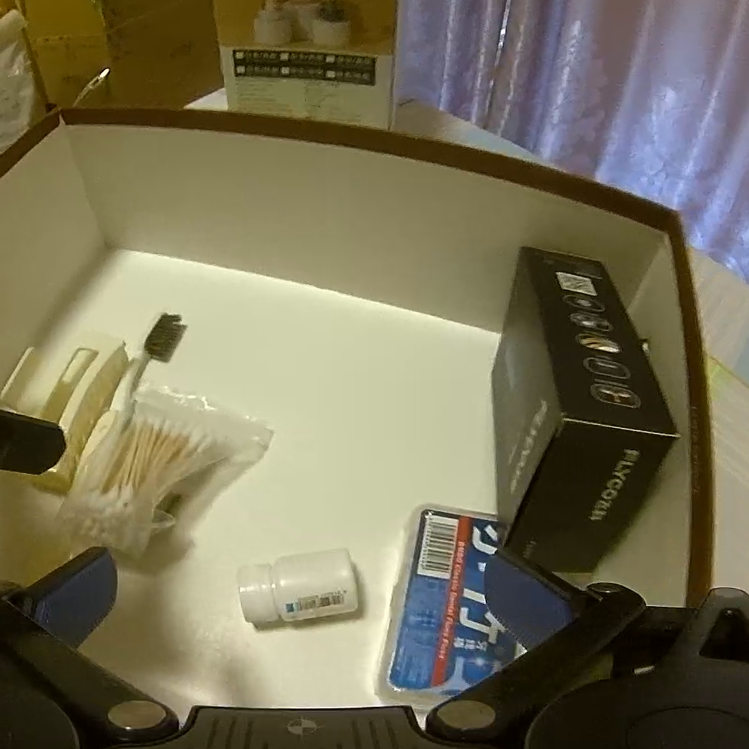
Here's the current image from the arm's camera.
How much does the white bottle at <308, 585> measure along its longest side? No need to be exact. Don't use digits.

forty-eight millimetres

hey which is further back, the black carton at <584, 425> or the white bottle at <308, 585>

the white bottle

